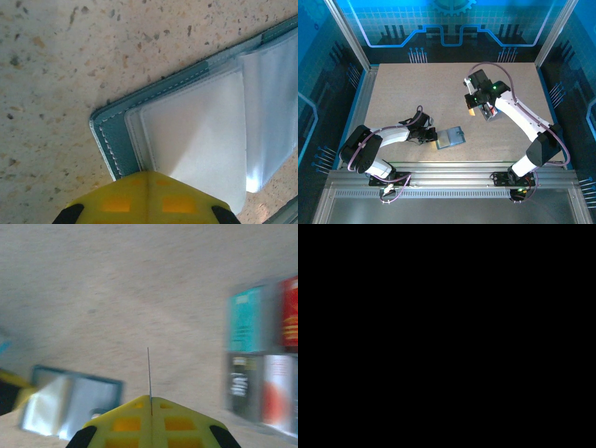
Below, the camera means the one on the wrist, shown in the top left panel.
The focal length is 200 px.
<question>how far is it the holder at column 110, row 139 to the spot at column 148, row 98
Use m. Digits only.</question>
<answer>0.02</answer>
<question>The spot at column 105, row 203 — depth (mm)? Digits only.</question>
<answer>69</answer>
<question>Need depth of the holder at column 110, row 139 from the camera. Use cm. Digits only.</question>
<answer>8</answer>
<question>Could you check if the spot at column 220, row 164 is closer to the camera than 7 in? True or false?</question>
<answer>true</answer>
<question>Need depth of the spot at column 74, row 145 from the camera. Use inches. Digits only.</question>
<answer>3</answer>
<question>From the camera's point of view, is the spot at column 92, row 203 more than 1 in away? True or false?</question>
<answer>true</answer>
